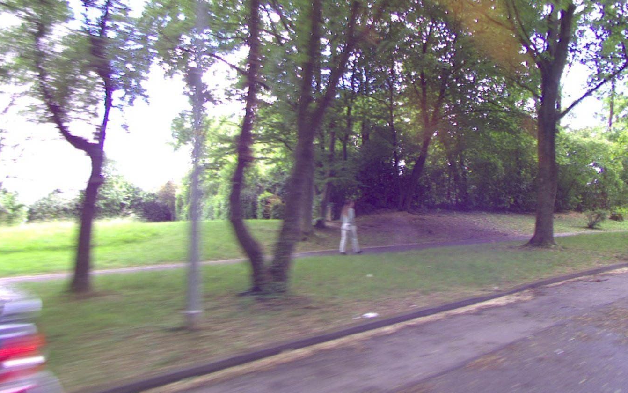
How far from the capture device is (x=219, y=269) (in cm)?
909

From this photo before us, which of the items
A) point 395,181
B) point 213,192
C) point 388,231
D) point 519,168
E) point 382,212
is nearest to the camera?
point 388,231

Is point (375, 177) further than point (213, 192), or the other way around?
point (213, 192)

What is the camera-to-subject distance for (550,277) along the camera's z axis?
853cm

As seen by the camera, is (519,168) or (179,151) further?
(519,168)

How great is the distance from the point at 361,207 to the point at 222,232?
10.8m

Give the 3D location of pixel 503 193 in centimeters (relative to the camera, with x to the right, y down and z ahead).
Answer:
(1191, -18, 2955)

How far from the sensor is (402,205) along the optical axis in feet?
82.5

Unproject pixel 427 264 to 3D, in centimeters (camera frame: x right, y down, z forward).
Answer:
(245, 141, 1006)

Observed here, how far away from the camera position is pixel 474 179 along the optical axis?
3142 centimetres

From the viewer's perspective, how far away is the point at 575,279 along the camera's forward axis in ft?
29.0

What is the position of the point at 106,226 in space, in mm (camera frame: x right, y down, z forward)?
(-7606, 1044, 16863)

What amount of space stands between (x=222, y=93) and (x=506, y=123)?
48.3ft

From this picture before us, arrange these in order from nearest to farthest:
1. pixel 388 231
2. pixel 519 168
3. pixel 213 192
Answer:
pixel 388 231 → pixel 519 168 → pixel 213 192

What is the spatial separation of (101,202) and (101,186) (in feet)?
0.78

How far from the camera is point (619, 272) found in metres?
9.65

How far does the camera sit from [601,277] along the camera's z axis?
914 centimetres

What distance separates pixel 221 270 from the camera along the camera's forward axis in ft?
30.2

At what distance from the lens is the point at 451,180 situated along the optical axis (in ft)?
91.3

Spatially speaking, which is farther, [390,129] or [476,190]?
[476,190]

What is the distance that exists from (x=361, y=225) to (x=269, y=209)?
22.0 ft

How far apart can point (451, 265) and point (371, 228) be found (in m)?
10.6

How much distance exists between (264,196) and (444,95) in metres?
11.3
